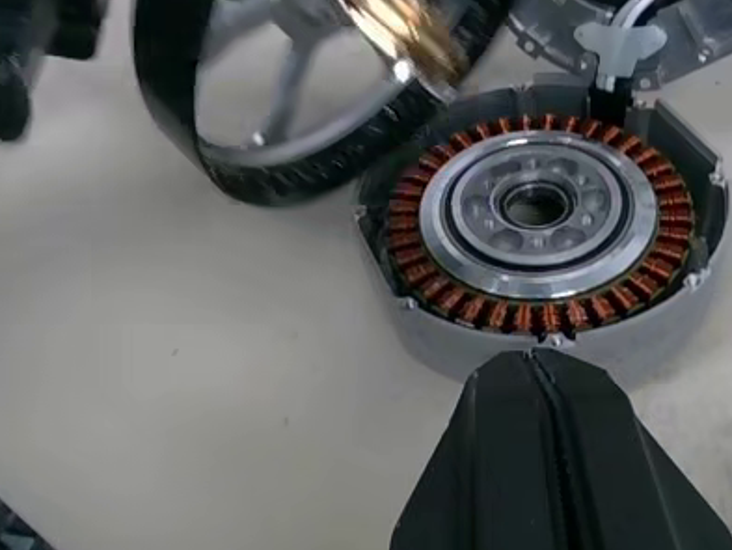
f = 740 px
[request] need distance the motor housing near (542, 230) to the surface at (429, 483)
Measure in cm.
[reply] Approximately 11.8 centimeters.
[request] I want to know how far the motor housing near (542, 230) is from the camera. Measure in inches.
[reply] Approximately 7.2 inches.
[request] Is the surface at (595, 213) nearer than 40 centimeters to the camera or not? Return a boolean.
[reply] True
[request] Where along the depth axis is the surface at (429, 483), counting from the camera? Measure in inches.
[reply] Approximately 3.0 inches.
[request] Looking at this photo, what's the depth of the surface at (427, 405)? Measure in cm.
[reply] Approximately 18.5 centimeters.
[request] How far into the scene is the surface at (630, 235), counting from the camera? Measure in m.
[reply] Approximately 0.176 meters.
